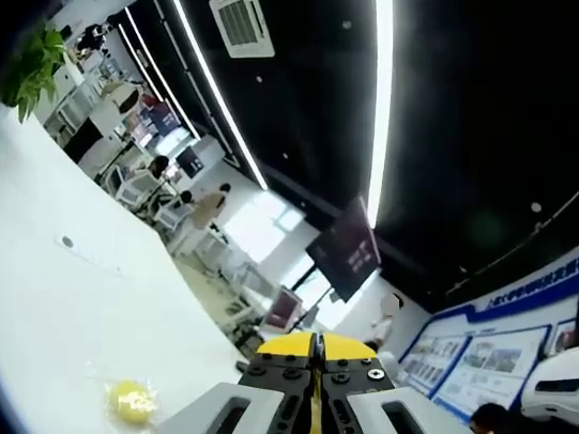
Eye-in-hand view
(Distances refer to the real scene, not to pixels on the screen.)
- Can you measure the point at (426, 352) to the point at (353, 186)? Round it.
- Around 284cm, point to point.
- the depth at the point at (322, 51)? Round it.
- Somewhere near 188cm.
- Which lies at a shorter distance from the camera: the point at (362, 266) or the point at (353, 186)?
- The closer one is the point at (362, 266).
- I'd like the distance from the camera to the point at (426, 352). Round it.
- The point at (426, 352) sits about 247cm away.
